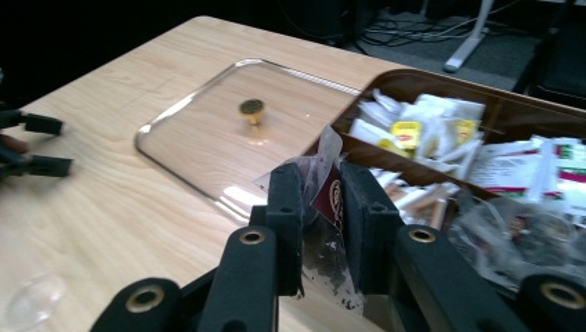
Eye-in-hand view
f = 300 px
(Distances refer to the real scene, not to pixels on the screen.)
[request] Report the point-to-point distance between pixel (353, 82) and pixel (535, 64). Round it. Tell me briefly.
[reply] Somewhere around 75 cm.
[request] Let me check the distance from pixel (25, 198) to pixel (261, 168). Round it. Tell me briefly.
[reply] Roughly 28 cm in a straight line.
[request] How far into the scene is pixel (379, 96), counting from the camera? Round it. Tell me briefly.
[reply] Somewhere near 34 cm.
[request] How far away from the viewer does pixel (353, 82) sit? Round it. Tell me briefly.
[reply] That's 45 cm.
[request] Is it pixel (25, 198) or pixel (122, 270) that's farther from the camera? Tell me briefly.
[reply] Pixel (25, 198) is further away.
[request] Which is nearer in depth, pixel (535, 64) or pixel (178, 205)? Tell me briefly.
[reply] Should be pixel (178, 205).
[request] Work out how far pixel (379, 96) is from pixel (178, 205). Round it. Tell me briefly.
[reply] Roughly 25 cm in a straight line.
